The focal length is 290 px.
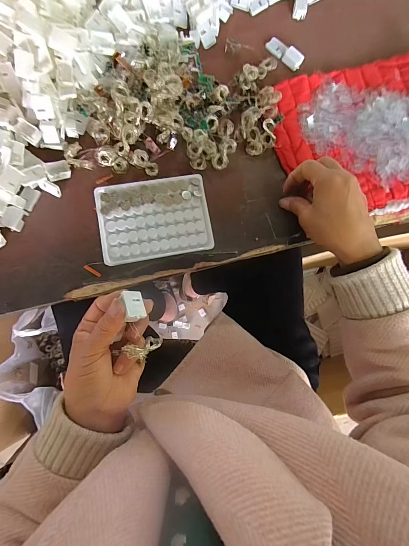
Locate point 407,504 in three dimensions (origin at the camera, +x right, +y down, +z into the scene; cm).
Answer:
(11.7, 13.3, 16.6)

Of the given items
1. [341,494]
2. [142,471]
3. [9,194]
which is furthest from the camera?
[9,194]

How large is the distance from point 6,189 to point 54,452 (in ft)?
0.894

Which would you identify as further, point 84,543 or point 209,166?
point 209,166

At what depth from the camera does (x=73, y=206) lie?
35.5cm

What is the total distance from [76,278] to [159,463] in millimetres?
215

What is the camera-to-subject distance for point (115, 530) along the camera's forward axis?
18.8 cm

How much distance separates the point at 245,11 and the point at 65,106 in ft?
0.973

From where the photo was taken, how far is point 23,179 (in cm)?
32.8

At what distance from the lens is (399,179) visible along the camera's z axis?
392mm

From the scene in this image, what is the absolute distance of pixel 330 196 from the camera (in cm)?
30.2

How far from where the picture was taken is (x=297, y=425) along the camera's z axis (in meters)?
0.228

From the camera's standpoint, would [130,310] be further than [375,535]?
Yes

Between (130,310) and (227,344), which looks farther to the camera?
(227,344)

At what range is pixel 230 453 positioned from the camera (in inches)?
7.80

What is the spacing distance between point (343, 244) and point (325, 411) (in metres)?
0.246

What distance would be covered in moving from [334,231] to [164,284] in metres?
0.595

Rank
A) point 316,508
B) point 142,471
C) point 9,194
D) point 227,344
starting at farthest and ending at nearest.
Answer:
point 227,344 > point 9,194 > point 142,471 > point 316,508

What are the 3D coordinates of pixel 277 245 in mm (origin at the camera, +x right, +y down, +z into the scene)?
(95, -36, 373)

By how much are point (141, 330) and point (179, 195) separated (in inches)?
6.66

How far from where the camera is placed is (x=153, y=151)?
36.6 cm

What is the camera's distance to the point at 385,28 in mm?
426

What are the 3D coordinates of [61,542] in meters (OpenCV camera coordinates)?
(-0.097, 0.182, 0.194)
